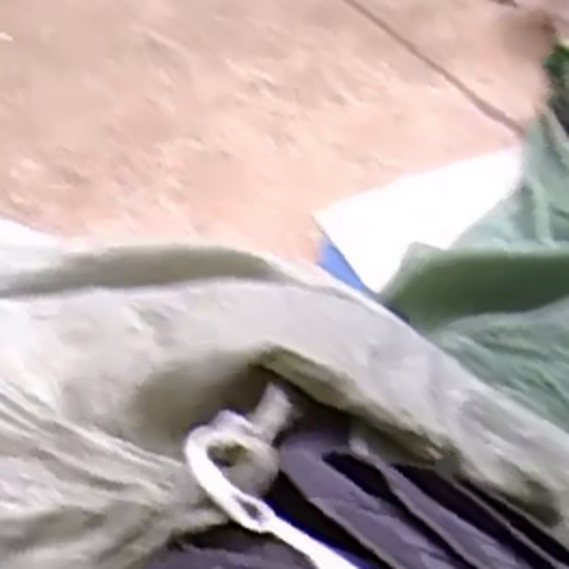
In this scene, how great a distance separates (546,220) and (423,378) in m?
0.463

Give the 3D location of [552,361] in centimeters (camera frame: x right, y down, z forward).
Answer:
(26.8, 7.6, 121.9)

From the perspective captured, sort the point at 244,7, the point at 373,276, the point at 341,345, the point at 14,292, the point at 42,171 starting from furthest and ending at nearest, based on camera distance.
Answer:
1. the point at 244,7
2. the point at 42,171
3. the point at 373,276
4. the point at 14,292
5. the point at 341,345

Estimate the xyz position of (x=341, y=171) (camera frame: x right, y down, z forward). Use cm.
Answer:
(7.2, -14.3, 154.6)

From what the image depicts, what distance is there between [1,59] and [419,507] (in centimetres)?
116.8

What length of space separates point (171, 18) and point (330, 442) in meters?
1.099

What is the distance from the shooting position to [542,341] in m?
1.230

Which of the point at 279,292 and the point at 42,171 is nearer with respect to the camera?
the point at 279,292

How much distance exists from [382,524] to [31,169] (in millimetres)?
897

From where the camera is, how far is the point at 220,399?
0.933 metres

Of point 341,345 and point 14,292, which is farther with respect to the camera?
point 14,292

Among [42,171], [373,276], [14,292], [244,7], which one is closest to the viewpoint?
[14,292]

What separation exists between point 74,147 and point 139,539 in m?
0.835

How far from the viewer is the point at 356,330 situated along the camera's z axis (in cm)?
104.9

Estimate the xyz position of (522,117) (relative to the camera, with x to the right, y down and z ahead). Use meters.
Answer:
(0.334, -0.234, 1.705)

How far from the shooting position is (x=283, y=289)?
42.35 inches

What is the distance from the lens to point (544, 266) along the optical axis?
1.289m

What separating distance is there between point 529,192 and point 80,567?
85.1cm

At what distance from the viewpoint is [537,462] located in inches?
40.34

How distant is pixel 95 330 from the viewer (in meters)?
1.079

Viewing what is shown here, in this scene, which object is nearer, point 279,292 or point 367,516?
point 367,516

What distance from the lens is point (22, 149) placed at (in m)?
1.543

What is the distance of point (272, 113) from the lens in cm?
159.5
